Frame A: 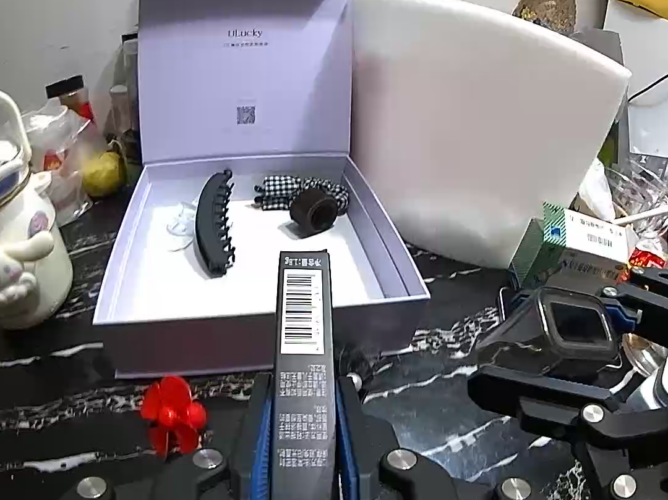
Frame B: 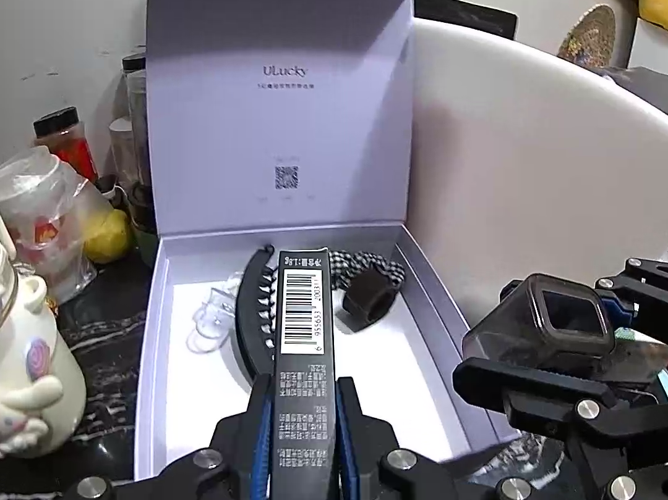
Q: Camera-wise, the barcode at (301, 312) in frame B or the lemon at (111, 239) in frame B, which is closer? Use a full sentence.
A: Comparing how far the barcode at (301, 312) in frame B and the lemon at (111, 239) in frame B are from the camera, the nearer is the barcode.
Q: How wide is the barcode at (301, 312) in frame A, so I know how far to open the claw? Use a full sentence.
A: The span of the barcode at (301, 312) in frame A from edge to edge is 1.3 cm.
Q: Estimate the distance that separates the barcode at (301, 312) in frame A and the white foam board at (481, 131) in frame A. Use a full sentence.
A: The distance from the barcode at (301, 312) in frame A to the white foam board at (481, 131) in frame A is 27.5 cm.
